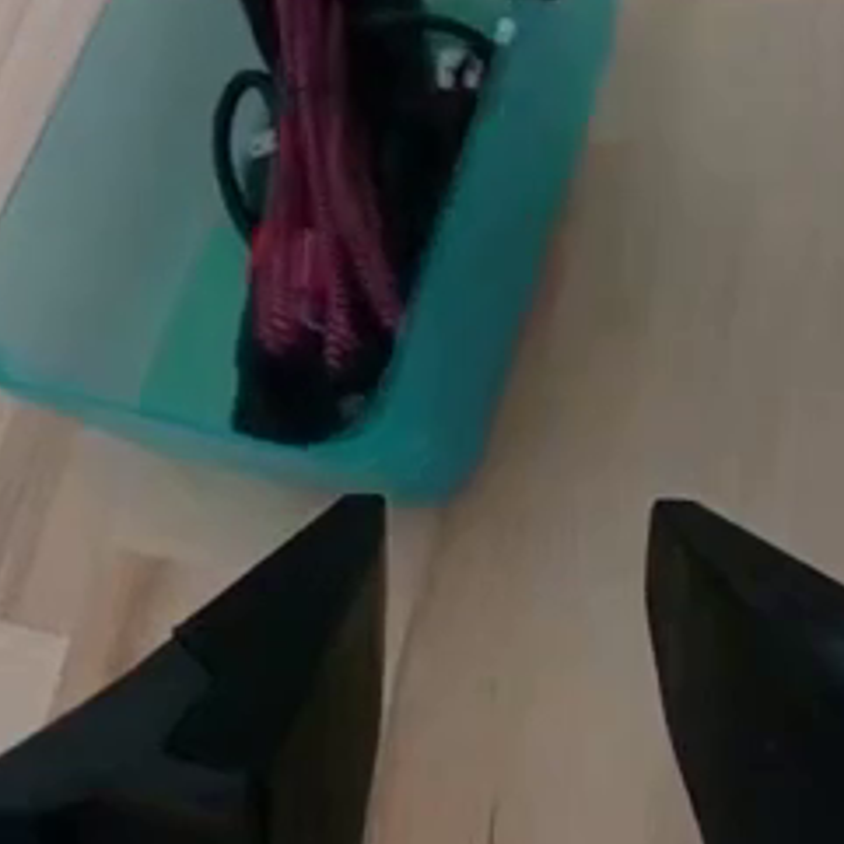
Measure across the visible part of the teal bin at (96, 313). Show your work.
Real size: about 14.8 cm
Opposite edges: (84, 52), (555, 220)
Size in pixels = sqrt((555 - 84)^2 + (220 - 52)^2) = 500 px
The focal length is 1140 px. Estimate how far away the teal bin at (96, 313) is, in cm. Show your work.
Distance = focal length * real size / size in pixels = 1140 * 14.8 / 500 = 33.7 cm
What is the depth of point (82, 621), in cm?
31.0
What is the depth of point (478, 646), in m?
0.278
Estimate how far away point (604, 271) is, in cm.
31.0
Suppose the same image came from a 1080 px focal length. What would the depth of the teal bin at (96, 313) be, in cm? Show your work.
Distance = focal length * real size / size in pixels = 1080 * 14.8 / 500 = 32.0 cm
